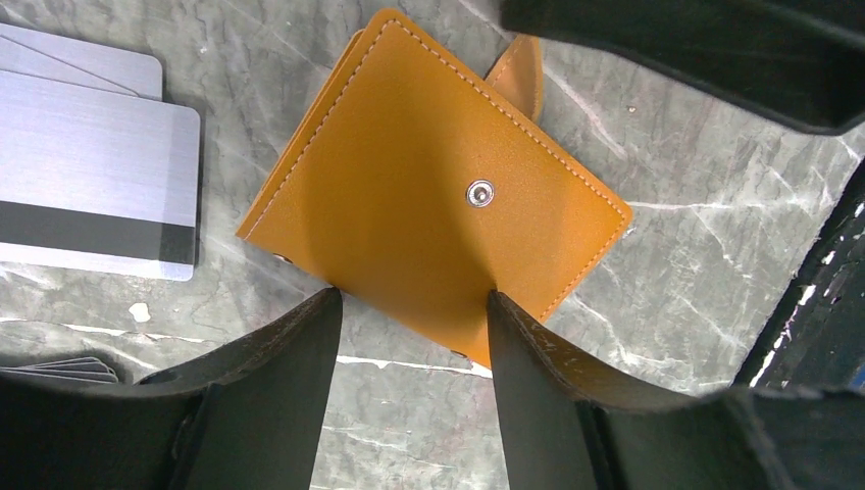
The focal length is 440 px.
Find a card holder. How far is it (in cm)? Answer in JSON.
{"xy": [424, 203], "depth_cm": 13.1}
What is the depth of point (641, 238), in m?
0.170
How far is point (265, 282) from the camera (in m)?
0.150
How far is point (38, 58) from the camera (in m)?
0.113
